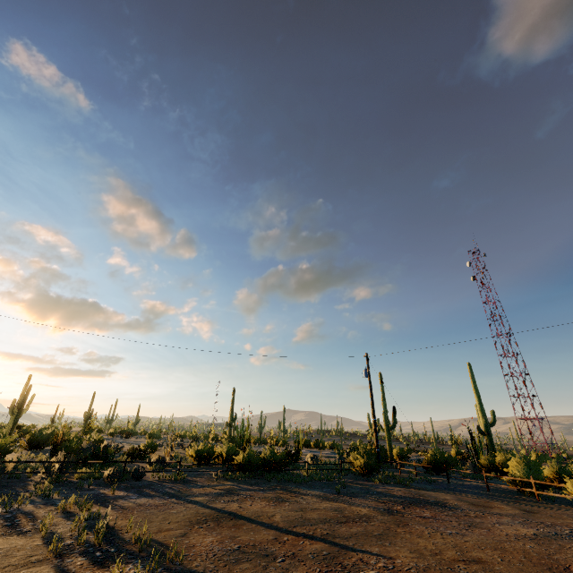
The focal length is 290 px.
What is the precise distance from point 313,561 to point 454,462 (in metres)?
26.1

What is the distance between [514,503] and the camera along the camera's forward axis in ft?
43.8

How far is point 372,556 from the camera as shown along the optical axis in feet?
20.3

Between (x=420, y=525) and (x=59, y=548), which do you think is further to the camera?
(x=420, y=525)

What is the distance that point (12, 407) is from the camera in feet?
127

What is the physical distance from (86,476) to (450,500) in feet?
56.8

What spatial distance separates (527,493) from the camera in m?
15.4

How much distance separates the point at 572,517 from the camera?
11055 millimetres

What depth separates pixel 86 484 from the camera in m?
13.1

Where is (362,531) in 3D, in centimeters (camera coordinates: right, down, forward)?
(211, 683, 799)

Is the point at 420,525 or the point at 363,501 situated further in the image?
the point at 363,501

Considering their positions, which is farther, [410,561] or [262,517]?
[262,517]

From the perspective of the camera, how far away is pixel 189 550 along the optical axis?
6332 millimetres

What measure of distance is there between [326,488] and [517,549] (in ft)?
31.0

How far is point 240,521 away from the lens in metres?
8.54

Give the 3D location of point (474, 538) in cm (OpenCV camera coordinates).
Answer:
(492, 658, 748)

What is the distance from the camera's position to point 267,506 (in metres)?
10.4

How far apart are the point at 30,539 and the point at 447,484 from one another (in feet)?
67.3

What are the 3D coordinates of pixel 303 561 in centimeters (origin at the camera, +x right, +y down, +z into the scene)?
(34, 569, 592)

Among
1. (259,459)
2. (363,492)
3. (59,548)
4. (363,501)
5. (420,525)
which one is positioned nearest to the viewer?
(59,548)

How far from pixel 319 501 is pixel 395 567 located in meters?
6.87

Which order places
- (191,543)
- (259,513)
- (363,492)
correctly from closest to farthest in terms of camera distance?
1. (191,543)
2. (259,513)
3. (363,492)

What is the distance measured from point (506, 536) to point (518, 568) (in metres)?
2.37
